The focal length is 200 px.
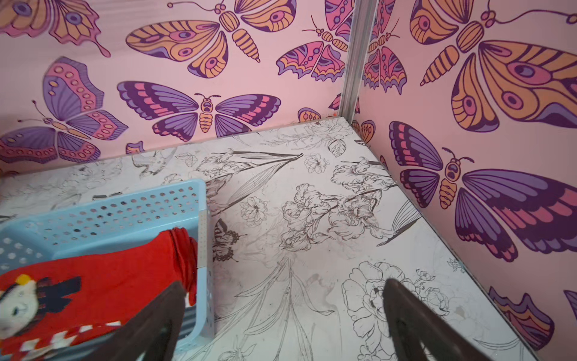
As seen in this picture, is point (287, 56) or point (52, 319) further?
point (287, 56)

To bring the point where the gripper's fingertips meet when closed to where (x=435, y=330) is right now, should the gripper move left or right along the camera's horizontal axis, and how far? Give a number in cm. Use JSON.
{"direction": "right", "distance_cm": 4.9}

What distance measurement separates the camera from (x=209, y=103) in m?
0.527

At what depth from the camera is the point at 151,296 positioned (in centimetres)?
24.1

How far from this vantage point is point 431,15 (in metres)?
0.318

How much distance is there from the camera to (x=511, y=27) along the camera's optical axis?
0.750 ft

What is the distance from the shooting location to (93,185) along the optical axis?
457 mm

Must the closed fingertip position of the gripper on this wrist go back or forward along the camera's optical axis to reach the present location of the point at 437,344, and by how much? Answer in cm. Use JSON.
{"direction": "back", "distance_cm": 3.1}

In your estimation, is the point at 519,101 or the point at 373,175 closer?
the point at 519,101

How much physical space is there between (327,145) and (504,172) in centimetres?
31.4

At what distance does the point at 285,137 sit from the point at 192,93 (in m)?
0.252

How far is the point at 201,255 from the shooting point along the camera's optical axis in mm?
248

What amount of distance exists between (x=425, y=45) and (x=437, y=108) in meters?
0.100

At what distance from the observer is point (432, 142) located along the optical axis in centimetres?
36.0

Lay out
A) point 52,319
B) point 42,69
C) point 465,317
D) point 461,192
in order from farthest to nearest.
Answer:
point 42,69
point 461,192
point 465,317
point 52,319

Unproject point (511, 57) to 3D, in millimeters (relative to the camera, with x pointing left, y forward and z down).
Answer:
(-264, 235, -129)

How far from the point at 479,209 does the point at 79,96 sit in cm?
79.0

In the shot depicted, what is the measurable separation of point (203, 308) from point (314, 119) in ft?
1.766

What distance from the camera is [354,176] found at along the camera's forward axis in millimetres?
438

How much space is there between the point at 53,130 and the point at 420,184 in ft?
2.730

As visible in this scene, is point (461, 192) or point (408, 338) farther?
point (461, 192)

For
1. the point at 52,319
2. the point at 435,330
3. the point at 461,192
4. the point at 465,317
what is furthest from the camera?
the point at 461,192

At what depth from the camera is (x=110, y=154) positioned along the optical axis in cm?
54.6

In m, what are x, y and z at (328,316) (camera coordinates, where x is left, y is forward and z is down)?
(-0.061, 0.272, 0.173)

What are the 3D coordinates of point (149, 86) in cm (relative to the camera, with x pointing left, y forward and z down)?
(31.1, 47.0, -19.5)

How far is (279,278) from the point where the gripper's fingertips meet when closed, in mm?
230

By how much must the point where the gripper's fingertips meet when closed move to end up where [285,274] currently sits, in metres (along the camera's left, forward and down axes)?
(-0.003, 0.214, 0.087)
